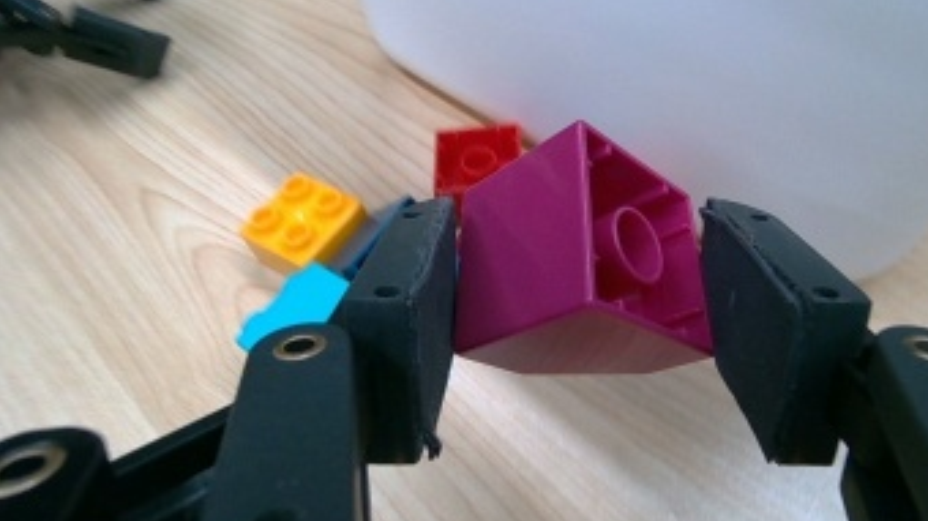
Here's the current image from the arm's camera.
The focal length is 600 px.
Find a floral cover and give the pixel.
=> not visible
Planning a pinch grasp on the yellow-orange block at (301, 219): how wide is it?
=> 31 millimeters
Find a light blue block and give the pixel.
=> (293, 304)
